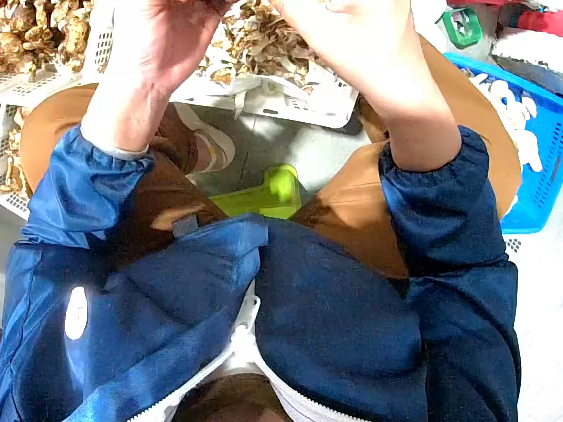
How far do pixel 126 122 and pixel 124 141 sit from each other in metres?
0.017

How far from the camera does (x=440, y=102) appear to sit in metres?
0.178

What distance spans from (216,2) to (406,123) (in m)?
0.182

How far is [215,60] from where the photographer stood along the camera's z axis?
1.292ft

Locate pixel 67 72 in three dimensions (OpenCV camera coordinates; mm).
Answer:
(-434, -290, 457)

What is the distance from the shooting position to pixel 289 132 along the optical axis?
77.1 centimetres

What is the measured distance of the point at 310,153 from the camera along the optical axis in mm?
816

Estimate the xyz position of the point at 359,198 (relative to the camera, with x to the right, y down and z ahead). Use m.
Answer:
(0.101, -0.016, 0.380)

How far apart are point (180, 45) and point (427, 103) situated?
0.187 meters

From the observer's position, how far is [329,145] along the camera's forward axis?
81.5 centimetres

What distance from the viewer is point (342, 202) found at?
403mm

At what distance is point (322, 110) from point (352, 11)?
0.291 meters

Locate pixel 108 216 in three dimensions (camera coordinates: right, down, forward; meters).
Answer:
(-0.158, 0.004, 0.246)

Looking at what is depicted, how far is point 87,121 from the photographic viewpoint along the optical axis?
206mm

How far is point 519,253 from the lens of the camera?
2.547 ft

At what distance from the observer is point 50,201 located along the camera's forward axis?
0.219 m
